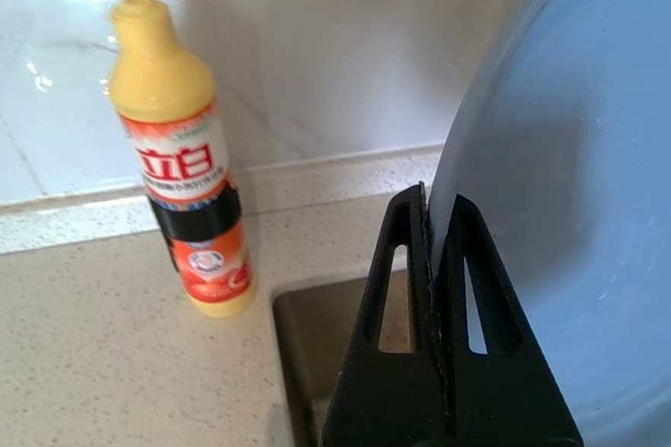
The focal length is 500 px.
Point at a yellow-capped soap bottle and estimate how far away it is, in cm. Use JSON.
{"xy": [184, 159], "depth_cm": 31.7}
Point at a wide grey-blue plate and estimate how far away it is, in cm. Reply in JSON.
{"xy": [650, 196], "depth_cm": 18.4}
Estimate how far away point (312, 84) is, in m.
0.435
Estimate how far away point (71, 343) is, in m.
0.377
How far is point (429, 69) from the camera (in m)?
0.451
